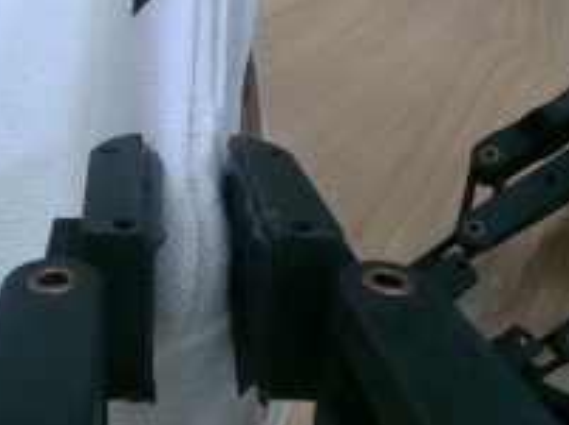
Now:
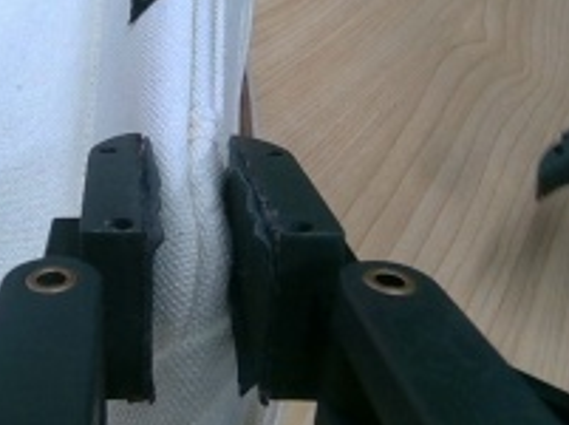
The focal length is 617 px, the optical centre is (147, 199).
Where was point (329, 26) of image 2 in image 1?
[358, 20]
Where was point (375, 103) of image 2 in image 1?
[404, 96]
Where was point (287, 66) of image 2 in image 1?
[317, 59]
